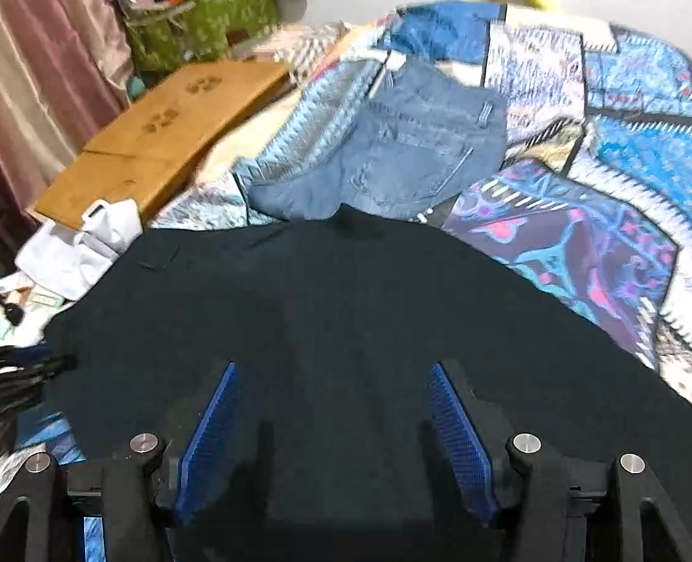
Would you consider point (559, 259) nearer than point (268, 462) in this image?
No

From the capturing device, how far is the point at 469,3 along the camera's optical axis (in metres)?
0.566

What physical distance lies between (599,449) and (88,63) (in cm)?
183.3

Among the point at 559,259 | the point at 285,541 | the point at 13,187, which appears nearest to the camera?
the point at 285,541

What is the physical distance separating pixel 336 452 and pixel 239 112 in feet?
1.988

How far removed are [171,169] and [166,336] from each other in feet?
1.244

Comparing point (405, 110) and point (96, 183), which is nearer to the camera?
point (405, 110)

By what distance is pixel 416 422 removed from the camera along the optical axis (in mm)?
158

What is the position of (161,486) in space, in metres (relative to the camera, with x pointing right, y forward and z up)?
(-0.036, 0.061, -0.041)

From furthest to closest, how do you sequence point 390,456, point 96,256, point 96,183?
point 96,183 > point 96,256 > point 390,456

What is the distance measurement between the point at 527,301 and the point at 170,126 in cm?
64.6

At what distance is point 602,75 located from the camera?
1.432ft

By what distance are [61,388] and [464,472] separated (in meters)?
0.273

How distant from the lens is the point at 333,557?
0.393 feet

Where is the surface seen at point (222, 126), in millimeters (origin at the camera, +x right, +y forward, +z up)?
(-204, 577, 256)

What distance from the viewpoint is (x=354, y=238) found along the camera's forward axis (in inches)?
10.51

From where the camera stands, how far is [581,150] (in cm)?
27.9

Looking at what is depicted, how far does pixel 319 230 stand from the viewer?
0.291 m

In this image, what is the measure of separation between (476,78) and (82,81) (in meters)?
1.523

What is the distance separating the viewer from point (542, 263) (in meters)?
0.240

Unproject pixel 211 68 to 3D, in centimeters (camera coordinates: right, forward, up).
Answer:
(-30.6, 74.3, 49.0)

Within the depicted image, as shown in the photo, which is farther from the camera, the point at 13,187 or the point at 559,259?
the point at 13,187

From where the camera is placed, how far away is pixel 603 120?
1.414 ft
